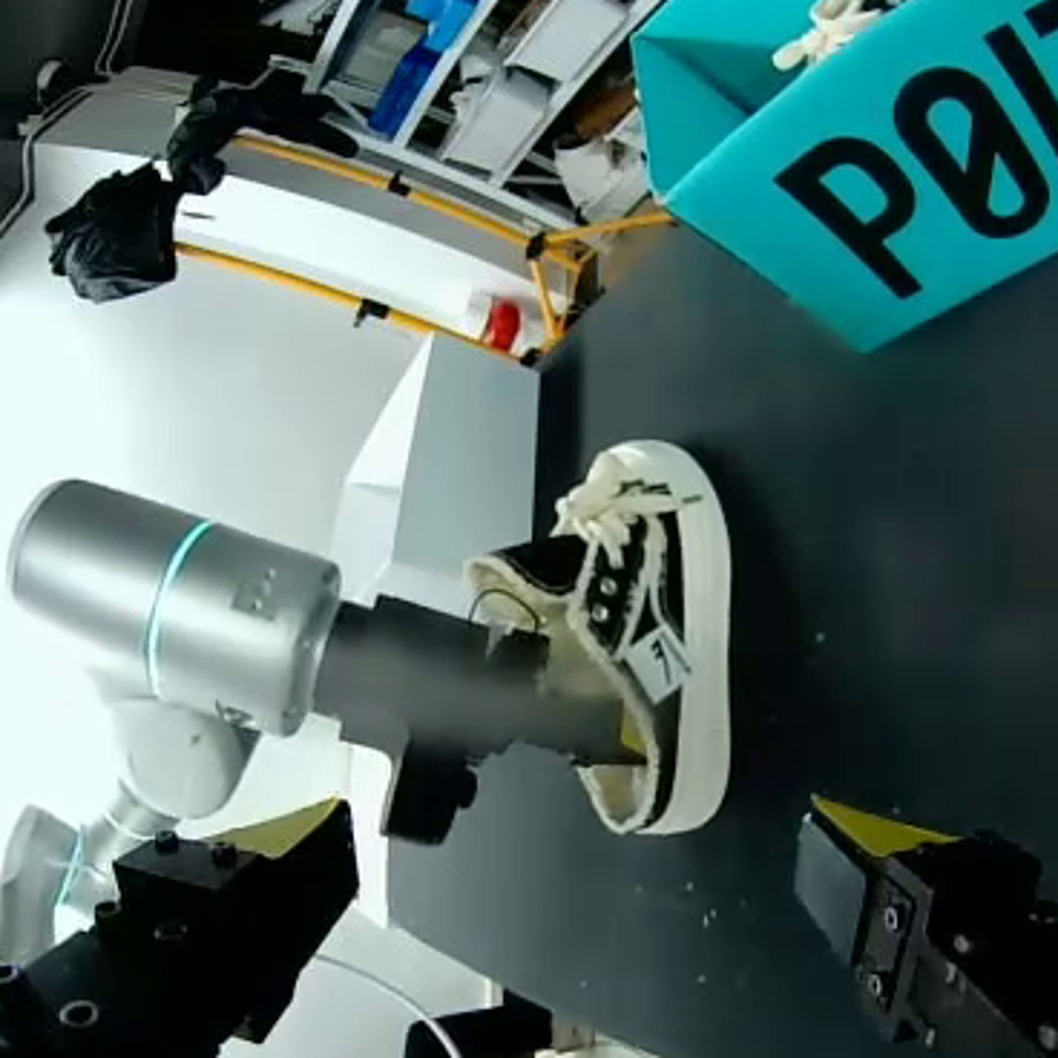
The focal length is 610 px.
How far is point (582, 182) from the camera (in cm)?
206.3
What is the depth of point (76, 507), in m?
0.231
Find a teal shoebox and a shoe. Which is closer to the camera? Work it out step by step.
Teal shoebox: at (901, 219), depth: about 20.8 cm
Shoe: at (625, 590), depth: about 32.3 cm
Compare the depths: 20.8 < 32.3
Closer: teal shoebox
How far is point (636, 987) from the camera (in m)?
0.340
